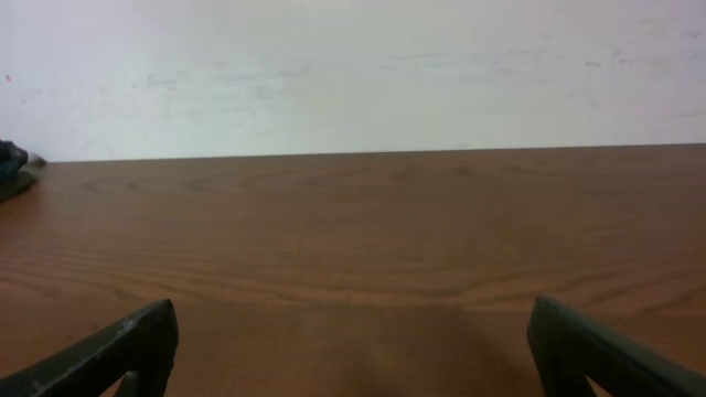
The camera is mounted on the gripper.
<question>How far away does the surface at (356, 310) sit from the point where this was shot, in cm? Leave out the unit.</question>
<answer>32</answer>
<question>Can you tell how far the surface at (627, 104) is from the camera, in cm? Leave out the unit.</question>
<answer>53</answer>
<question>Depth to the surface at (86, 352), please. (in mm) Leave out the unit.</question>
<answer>66</answer>
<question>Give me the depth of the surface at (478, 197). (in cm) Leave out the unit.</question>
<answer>47</answer>
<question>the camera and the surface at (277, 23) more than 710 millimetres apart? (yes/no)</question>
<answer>no</answer>
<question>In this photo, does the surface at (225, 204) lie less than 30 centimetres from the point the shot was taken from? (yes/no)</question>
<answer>no</answer>
